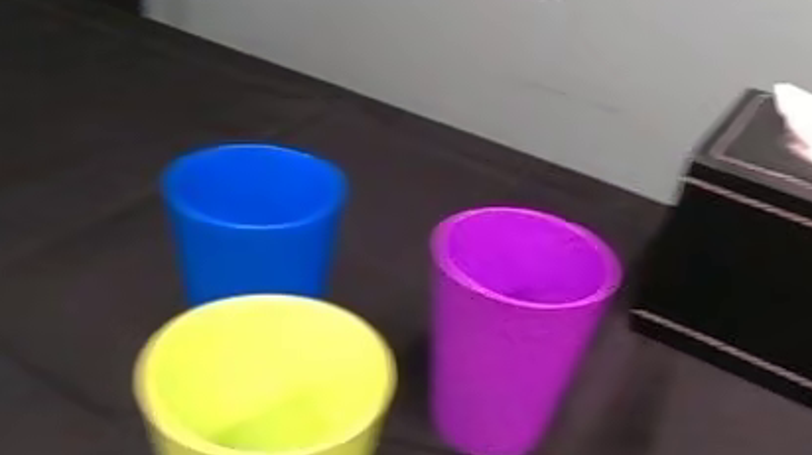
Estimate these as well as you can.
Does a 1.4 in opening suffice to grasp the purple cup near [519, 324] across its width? no
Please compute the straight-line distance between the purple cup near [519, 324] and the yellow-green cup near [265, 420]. Approximately 3.4 in.
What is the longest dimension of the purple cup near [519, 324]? It's about 3.7 in long.
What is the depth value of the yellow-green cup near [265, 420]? 9.6 in or so.
